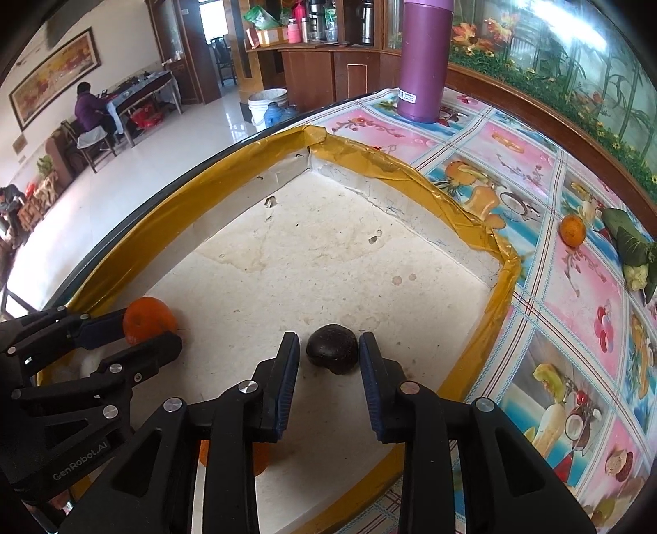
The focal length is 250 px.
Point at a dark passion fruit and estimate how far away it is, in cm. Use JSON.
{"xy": [331, 347], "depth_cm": 11.5}
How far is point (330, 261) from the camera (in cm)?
16.1
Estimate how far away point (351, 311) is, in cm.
14.3
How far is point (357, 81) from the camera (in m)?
1.031
